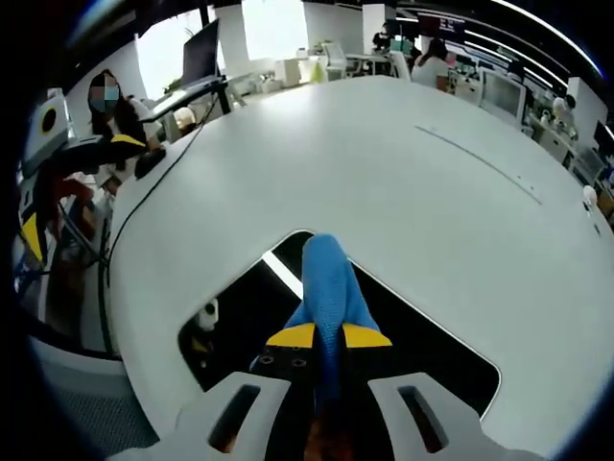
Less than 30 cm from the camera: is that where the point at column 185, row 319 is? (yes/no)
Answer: Yes.
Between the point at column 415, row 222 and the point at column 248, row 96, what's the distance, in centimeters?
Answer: About 499.6 cm.
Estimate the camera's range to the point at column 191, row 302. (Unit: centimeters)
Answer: About 14.9 cm.
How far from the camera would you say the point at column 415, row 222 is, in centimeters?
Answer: About 18.4 cm.
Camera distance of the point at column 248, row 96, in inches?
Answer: About 144.4 in.
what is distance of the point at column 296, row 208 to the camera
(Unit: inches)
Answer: About 8.1 in.
